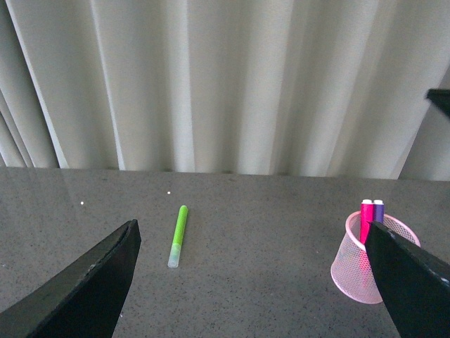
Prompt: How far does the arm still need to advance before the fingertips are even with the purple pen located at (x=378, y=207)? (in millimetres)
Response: 206 mm.

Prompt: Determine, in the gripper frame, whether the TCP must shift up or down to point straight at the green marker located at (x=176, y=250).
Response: Down.

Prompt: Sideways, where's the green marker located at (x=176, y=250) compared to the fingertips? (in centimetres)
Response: Left 8.5 cm.

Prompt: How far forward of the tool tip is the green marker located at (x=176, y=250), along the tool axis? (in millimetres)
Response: 246 mm.

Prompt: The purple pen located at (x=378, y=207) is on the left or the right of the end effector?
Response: Right.

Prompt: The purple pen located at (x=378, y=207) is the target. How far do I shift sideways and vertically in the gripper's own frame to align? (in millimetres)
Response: Right 187 mm and down 144 mm.

